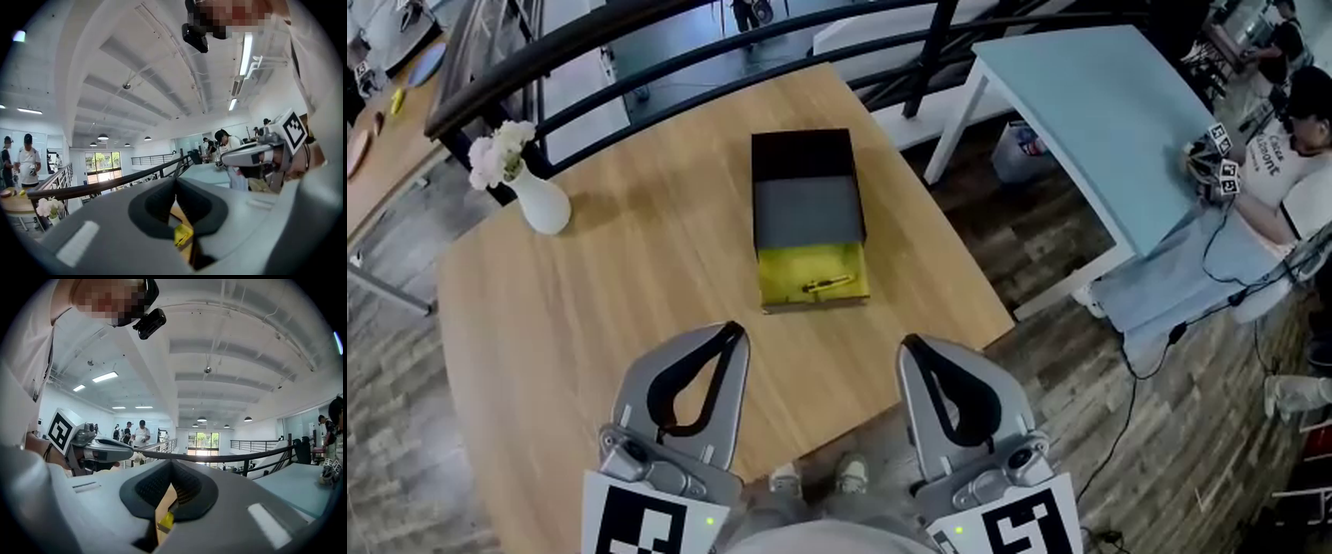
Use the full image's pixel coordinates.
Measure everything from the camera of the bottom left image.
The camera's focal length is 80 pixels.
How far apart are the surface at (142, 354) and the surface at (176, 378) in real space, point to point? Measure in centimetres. Approximately 275.4 centimetres
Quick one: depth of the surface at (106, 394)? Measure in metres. Approximately 4.898 metres
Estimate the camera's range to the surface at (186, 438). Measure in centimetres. Approximately 654.4 centimetres
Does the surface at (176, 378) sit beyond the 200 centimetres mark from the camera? Yes
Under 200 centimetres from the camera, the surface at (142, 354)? Yes
